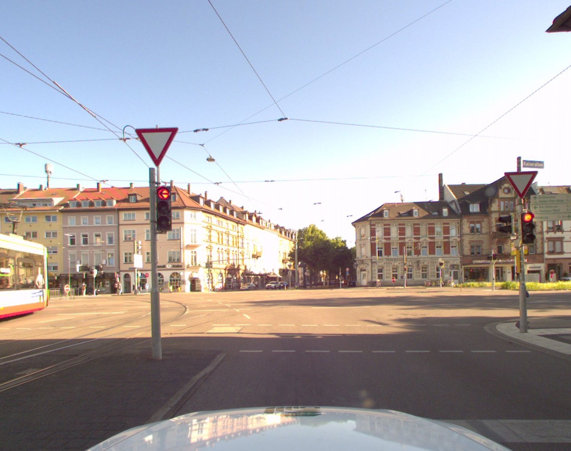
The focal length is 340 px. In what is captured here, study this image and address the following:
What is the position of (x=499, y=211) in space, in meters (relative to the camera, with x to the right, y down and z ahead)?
(35.42, -2.04, 57.19)

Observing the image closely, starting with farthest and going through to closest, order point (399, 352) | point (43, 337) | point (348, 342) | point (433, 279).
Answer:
point (433, 279)
point (43, 337)
point (348, 342)
point (399, 352)

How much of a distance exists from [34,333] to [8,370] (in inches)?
199

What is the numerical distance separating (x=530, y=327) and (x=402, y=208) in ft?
177

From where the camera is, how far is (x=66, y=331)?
32.3 feet

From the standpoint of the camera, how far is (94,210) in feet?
194

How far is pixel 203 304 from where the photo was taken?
20.2m

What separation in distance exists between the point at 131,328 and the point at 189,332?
2334 mm

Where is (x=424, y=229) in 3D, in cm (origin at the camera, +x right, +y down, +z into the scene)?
(2359, 74, 5793)

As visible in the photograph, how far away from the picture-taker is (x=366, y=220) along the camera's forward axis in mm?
57850

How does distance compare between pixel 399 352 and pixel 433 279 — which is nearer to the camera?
pixel 399 352

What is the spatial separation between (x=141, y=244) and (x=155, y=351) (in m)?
56.9

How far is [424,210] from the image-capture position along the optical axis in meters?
60.2

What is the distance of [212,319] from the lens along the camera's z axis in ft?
39.6

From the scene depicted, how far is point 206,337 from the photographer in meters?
8.14

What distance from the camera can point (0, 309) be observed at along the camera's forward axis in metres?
11.9

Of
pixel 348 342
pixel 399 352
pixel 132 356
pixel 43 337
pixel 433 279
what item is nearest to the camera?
pixel 132 356

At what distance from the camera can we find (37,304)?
1499 centimetres

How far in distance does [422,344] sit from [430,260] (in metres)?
54.0

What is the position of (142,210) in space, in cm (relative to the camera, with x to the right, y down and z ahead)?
(-2443, -236, 5951)

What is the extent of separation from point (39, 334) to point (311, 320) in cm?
811

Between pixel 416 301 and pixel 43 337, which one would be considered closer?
pixel 43 337

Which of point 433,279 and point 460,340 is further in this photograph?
point 433,279
